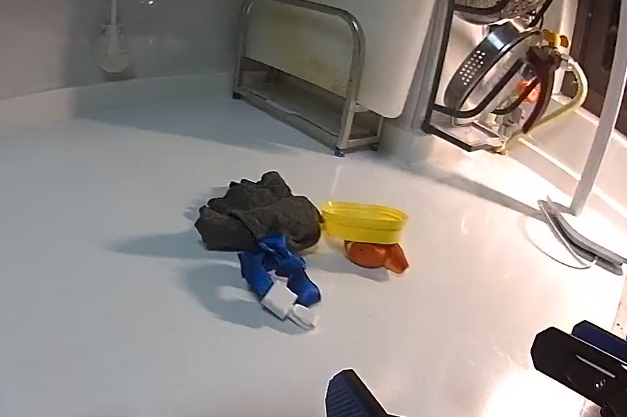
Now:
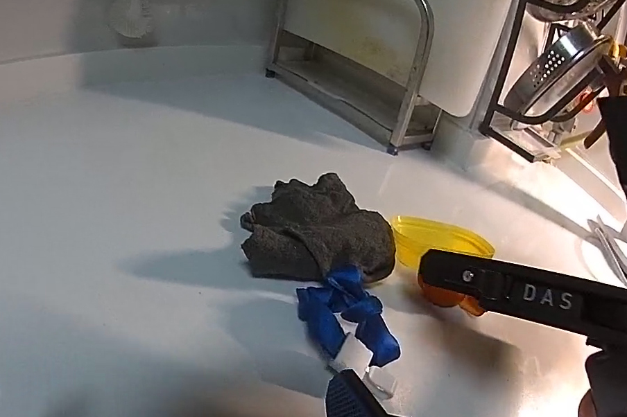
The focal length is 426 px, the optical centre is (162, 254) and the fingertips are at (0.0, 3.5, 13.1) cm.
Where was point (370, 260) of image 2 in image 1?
[297, 230]
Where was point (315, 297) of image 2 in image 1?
[252, 258]
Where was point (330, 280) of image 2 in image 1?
[262, 244]
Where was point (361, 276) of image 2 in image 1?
[288, 242]
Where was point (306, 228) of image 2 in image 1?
[247, 211]
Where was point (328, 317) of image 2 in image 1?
[262, 272]
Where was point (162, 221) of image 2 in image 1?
[137, 215]
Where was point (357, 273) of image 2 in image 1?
[282, 238]
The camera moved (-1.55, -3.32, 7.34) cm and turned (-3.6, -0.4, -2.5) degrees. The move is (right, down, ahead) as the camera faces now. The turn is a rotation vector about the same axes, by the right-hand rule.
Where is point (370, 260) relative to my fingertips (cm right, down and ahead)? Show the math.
Same point in image 1: (297, 230)
Lens distortion: too large to triangulate
Depth by eye ~ 21.1 cm
Right of the camera ~ 11.3 cm
Down from the camera ~ 0.3 cm
Offset = (right, down, depth) - fingertips = (11.3, 0.3, 21.1) - (0.0, 3.5, 13.1) = (11.3, -3.2, 8.0) cm
Between the fingers? no
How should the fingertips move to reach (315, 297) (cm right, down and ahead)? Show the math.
Same point in image 1: (252, 258)
Lens distortion: small
Corrected for the turn = (252, 258) rotated by (3.6, 0.4, 2.5) degrees = (256, 235)
Disparity in y = 235 - 297 = -62 px
Pixels from centre = 235 - 254 = -19 px
Depth = (focal length * move down - pixels from centre * move ahead) / disparity = (426 * (-3.32) - (-19) * 7.34) / (-62) = (-1414.32 - (-139.46)) / (-62) = -1274.86 / (-62) = 20.6 cm
Right of the camera ~ 7.8 cm
Down from the camera ~ 2.2 cm
Offset = (right, down, depth) - fingertips = (7.8, 2.2, 20.6) - (0.0, 3.5, 13.1) = (7.8, -1.3, 7.5) cm
Between the fingers? no
